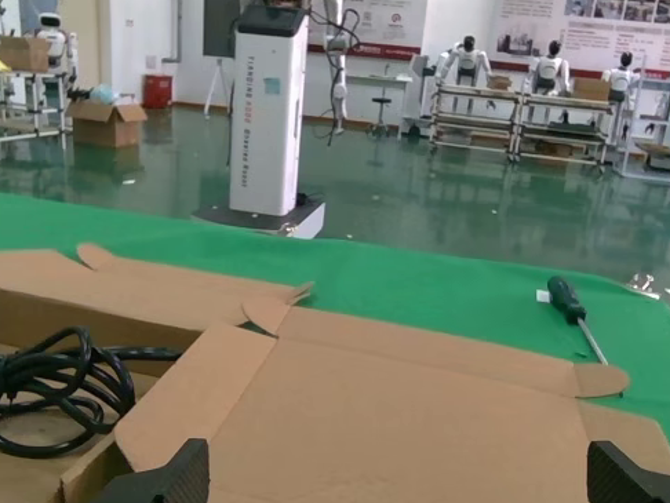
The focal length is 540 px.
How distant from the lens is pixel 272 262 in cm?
74.8

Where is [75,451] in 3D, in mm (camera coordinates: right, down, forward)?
(-177, 136, 379)

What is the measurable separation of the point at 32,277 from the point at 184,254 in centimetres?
22.7

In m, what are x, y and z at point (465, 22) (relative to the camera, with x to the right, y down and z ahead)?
(1.490, -2.619, 6.006)

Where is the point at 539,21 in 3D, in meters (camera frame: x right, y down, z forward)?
(2.286, -2.573, 5.818)

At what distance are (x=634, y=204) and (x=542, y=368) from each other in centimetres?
466.6

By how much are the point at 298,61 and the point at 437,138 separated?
3911 mm

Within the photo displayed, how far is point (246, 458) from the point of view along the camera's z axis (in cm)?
33.2

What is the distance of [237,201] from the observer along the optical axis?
2588 mm

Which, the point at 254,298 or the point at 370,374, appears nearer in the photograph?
the point at 370,374

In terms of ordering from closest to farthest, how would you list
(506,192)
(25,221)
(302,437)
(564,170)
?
(302,437) < (25,221) < (506,192) < (564,170)

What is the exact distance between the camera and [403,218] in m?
3.668

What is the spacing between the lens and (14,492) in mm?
342

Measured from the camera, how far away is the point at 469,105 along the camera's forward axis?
5883 mm

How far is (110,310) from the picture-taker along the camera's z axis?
0.478 metres

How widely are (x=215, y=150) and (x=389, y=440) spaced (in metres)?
5.062

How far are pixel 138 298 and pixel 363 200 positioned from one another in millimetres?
3488

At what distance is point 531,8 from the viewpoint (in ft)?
19.045

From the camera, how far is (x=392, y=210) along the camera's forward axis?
3816 millimetres

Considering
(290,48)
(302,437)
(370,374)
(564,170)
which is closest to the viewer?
(302,437)

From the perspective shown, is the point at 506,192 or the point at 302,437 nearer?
the point at 302,437

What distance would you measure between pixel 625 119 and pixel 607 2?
1.326 metres

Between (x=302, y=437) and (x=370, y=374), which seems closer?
(x=302, y=437)
